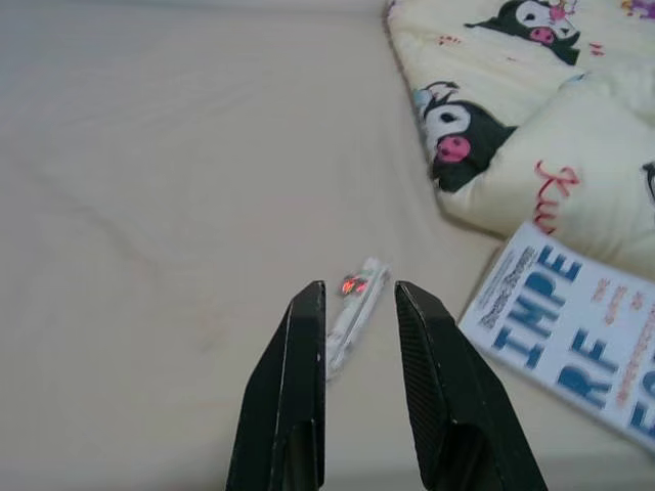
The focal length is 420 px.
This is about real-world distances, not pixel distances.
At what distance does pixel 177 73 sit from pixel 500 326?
0.682 metres

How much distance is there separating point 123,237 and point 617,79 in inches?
26.55

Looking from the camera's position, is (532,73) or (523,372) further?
(532,73)

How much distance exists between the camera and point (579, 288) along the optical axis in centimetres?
42.9

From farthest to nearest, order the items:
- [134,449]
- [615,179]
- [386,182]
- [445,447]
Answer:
[386,182]
[615,179]
[134,449]
[445,447]

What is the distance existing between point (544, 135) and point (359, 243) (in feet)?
0.827

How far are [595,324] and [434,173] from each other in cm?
26.6

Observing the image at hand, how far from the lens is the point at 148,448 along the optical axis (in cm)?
34.1

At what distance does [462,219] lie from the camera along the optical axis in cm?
52.1

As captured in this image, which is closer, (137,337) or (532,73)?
(137,337)

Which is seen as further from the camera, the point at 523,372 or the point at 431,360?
the point at 523,372

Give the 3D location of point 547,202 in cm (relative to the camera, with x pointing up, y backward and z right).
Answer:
(4.1, -45.9, 24.3)

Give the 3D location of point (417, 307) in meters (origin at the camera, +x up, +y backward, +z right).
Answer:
(-0.015, -0.093, 0.020)

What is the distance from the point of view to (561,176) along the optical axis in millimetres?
457

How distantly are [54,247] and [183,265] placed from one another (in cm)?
14.7

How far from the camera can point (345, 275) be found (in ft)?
1.504

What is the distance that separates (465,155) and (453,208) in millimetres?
86

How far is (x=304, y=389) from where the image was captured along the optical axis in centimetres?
7.0

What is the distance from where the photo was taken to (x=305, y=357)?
0.076 m

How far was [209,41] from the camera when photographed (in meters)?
0.819

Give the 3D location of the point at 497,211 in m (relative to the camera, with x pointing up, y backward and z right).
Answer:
(0.032, -0.483, 0.198)

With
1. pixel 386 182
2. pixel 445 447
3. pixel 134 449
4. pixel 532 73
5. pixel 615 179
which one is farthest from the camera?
pixel 532 73

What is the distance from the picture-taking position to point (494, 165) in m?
0.475
